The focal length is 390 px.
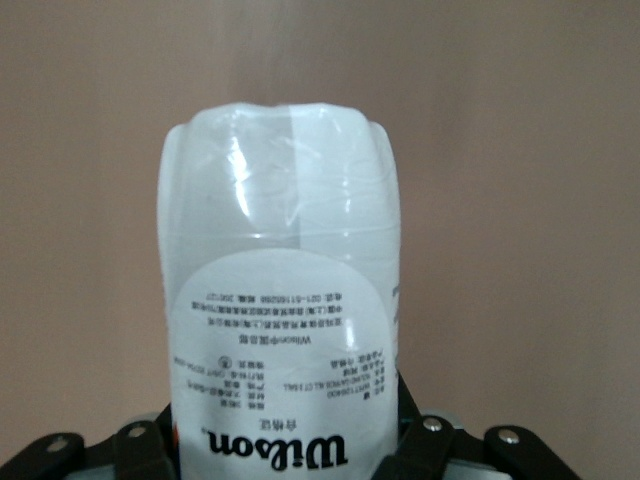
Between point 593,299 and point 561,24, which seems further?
point 593,299

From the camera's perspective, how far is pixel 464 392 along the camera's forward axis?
29.8 cm

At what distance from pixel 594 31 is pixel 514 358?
23.4 cm

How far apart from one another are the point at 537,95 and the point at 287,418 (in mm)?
268

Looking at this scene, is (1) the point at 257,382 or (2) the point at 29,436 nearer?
(1) the point at 257,382

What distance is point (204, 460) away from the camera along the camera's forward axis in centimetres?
10.0

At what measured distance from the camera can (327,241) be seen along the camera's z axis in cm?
9.9

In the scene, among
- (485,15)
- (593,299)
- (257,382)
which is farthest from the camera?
(593,299)

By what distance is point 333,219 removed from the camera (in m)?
0.100

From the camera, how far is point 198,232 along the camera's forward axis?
100 millimetres

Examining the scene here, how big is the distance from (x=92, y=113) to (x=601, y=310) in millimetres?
394

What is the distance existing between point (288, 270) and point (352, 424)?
4.5 centimetres

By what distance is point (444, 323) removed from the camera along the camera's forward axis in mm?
288

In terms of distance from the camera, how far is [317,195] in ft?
0.328

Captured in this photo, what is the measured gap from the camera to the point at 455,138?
266 millimetres

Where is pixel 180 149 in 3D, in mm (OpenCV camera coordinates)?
(-38, -25, 104)

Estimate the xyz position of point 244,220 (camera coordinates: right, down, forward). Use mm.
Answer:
(-20, -5, 98)
